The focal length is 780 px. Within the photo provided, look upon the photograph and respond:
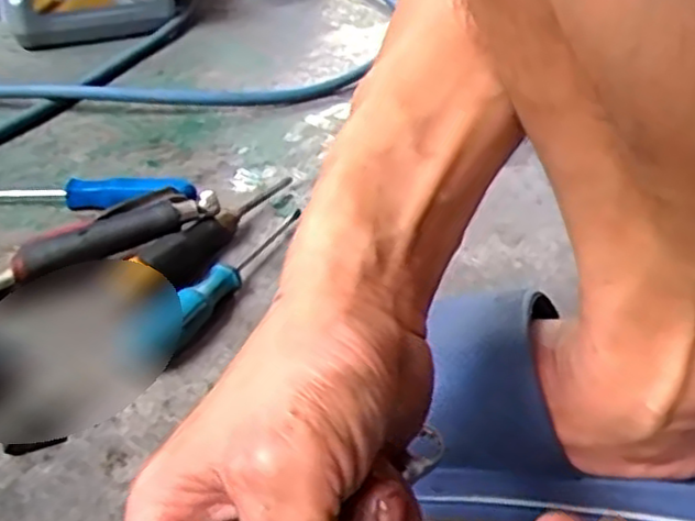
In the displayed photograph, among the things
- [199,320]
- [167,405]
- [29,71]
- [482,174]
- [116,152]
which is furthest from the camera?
[29,71]

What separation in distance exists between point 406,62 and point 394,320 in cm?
10.5

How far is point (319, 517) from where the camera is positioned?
0.624 feet

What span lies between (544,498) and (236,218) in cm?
30.8

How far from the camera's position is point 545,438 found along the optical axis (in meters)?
0.360

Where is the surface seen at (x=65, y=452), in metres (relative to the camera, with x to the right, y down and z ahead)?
(-0.148, 0.100, 0.405)

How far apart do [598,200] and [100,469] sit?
275 mm

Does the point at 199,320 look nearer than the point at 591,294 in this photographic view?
No

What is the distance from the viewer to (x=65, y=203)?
0.609 metres

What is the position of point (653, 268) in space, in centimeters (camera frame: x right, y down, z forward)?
(11.7, 0.3, 30.0)

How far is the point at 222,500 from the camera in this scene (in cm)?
21.1

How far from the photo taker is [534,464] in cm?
36.6

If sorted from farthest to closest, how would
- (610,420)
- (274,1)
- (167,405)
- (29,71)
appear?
(274,1) > (29,71) > (167,405) > (610,420)

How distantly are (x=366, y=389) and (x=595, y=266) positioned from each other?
14.3 cm

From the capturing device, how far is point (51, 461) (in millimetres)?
399

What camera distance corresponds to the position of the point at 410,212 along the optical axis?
0.264 m

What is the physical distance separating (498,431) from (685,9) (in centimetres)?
22.1

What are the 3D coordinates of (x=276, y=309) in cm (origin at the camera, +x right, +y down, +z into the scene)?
(-2.2, 1.5, 23.6)

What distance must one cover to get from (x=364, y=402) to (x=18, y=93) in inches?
26.21

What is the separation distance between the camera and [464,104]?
28.8cm

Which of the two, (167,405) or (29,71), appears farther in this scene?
(29,71)

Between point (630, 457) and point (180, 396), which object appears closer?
point (630, 457)

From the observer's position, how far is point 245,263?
1.798 feet
